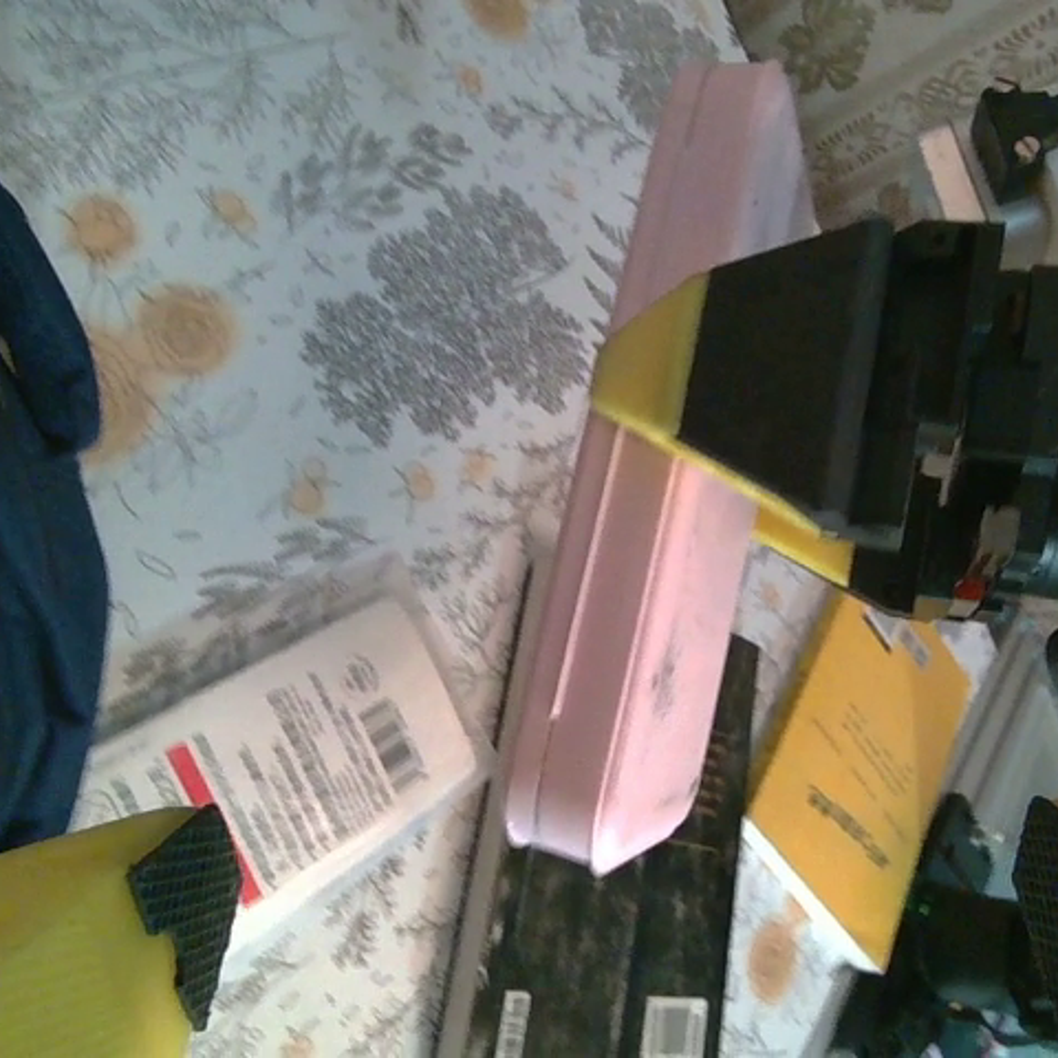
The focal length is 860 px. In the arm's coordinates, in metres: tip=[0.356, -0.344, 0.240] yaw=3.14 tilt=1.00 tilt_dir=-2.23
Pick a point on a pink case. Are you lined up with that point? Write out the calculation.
Pink case: pixel (653, 541)
Where the gripper would land if lowered straight down: (116, 807)
Gap right in the picture ≈ 0.064 m
Gap up in the picture ≈ 0.058 m
Picture right, in the arm's axes = (cos(yaw), sin(yaw)) = (cos(3.14), sin(3.14)) = (-1.000, 0.002)
Picture up, in the arm's axes = (-sin(yaw), cos(yaw)) = (-0.002, -1.000)
Move = gap right * picture right + gap up * picture up = 0.064 * (-1.000, 0.002) + 0.058 * (-0.002, -1.000) = (-0.064, -0.058) m
Target = tip + move = (0.356, -0.344) + (-0.064, -0.058) = (0.292, -0.402) m
Length of the move = sqrt((-0.064)^2 + (-0.058)^2) = 0.086 m
Lined up (within 0.02 m)? 0.086 >= 0.02, so no
